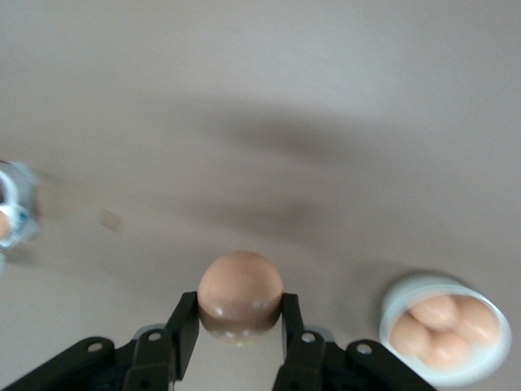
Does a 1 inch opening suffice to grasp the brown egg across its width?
No
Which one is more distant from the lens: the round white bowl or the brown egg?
round white bowl
